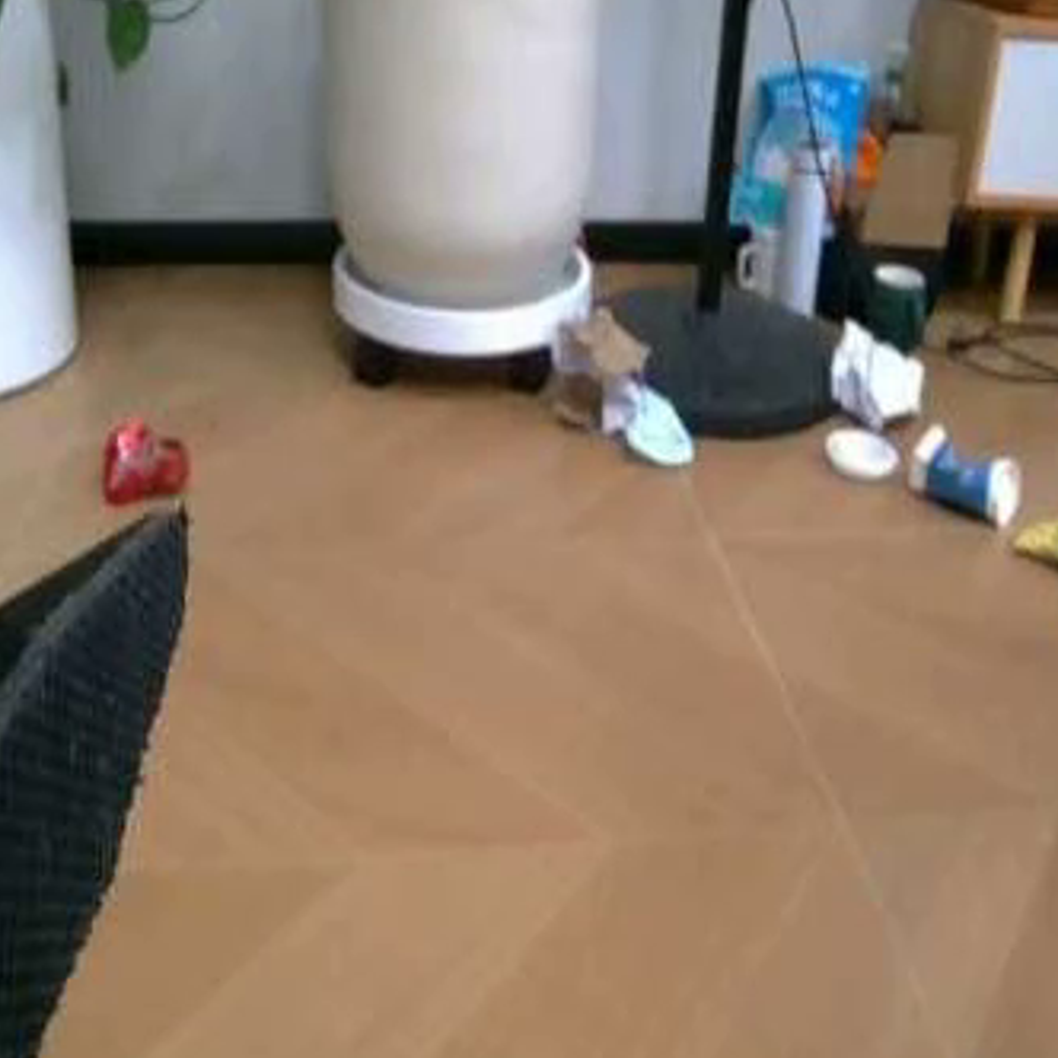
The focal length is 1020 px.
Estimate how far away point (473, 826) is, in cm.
86.1
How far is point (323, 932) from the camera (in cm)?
77.4
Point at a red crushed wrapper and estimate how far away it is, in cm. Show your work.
Position in the image: (148, 463)
Opposite edges: (103, 462), (189, 462)
Apparent span = 189 - 103 = 86 px
Physical span ≈ 10.8 cm
Distance from the camera = focal length * physical span / apparent span = 1020 * 10.8 / 86 = 128.1 cm
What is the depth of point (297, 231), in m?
1.879
